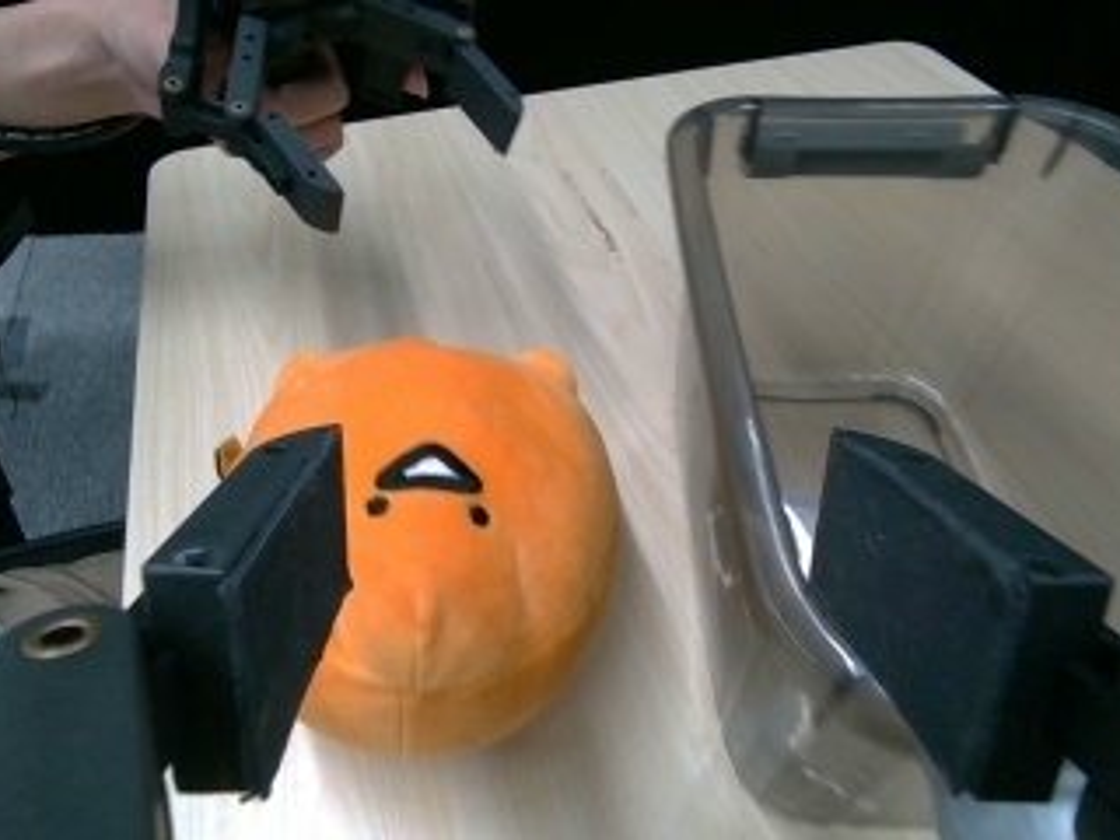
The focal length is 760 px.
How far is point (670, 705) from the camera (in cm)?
26.3
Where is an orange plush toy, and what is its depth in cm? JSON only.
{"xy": [484, 505], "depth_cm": 20.0}
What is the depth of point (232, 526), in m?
0.073
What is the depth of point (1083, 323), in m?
0.272
